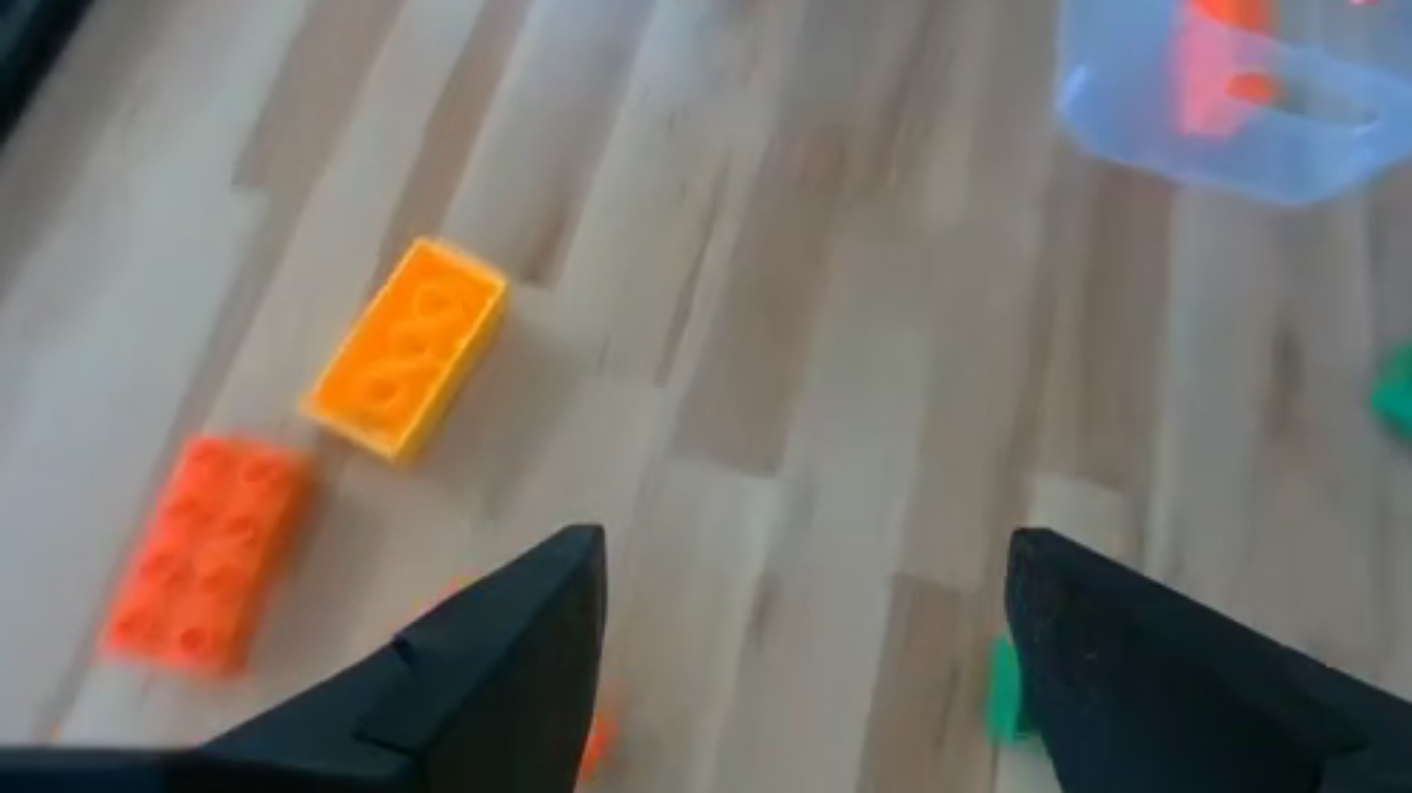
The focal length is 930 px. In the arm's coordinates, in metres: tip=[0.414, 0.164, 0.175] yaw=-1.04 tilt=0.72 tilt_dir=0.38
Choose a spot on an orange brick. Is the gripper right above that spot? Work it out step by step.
Orange brick: at (1205, 81)
Spot straight below the gripper: (697, 687)
Gap right in the image ~ 0.170 m
Gap up in the image ~ 0.201 m
Image right, in the arm's axes = (cos(yaw), sin(yaw)) = (cos(-1.04), sin(-1.04)) = (0.506, -0.862)
Image up, in the arm's axes = (-sin(yaw), cos(yaw)) = (0.862, 0.506)
Move = gap right * image right + gap up * image up = 0.170 * (0.506, -0.862) + 0.201 * (0.862, 0.506) = (0.259, -0.045) m
New position = tip + move = (0.414, 0.164) + (0.259, -0.045) = (0.673, 0.119) m
Length of the move = sqrt(0.259**2 + (-0.045)**2) = 0.263 m
Lined up (within 0.02 m)? 0.263 >= 0.02, so no
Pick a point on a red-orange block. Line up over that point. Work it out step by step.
Red-orange block: at (235, 494)
Spot straight below the gripper: (697, 687)
Gap right in the image ~ -0.134 m
Gap up in the image ~ 0.048 m
Image right, in the arm's axes = (cos(yaw), sin(yaw)) = (cos(-1.04), sin(-1.04)) = (0.506, -0.862)
Image up, in the arm's axes = (-sin(yaw), cos(yaw)) = (0.862, 0.506)
Move = gap right * image right + gap up * image up = -0.134 * (0.506, -0.862) + 0.048 * (0.862, 0.506) = (-0.026, 0.140) m
New position = tip + move = (0.414, 0.164) + (-0.026, 0.140) = (0.388, 0.304) m
Length of the move = sqrt((-0.026)**2 + 0.140**2) = 0.142 m
Already lined up (within 0.02 m)? 0.142 >= 0.02, so no
